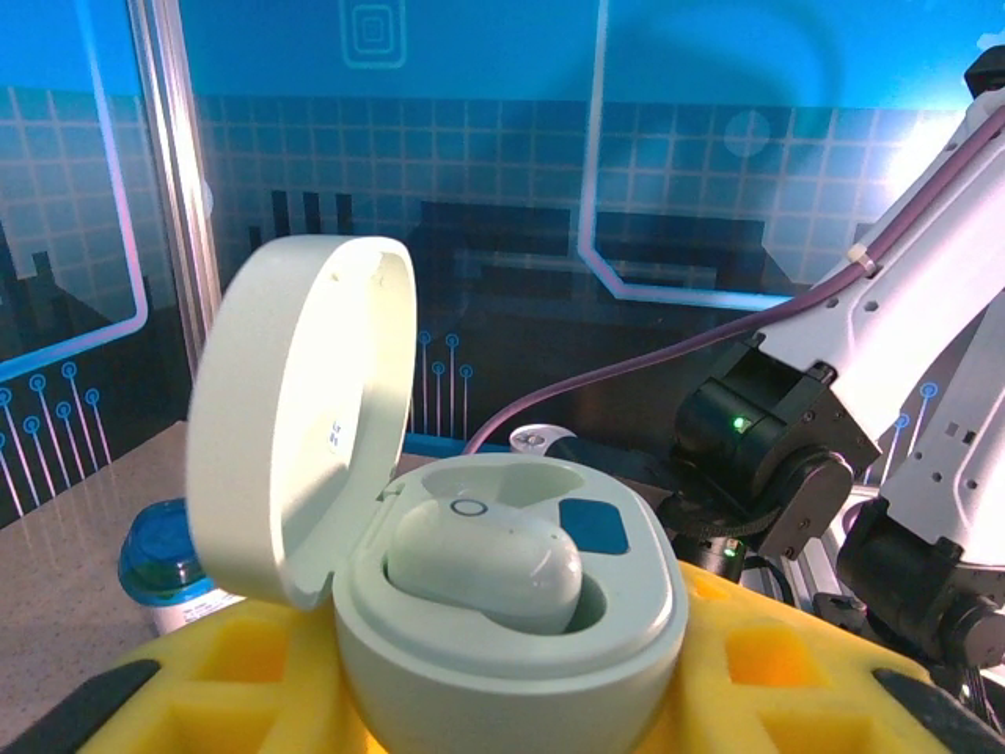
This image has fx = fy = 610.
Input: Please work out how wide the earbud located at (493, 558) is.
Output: 1.3 centimetres
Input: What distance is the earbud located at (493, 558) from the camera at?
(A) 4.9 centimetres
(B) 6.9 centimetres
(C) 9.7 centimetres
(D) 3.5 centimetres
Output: B
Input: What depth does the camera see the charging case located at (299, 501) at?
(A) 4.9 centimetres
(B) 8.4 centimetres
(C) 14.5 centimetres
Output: B
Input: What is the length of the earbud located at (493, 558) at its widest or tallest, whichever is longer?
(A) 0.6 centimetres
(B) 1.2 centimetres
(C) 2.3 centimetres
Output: C
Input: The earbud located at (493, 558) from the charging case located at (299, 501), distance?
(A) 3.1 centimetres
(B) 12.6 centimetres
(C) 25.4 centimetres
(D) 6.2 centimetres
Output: A
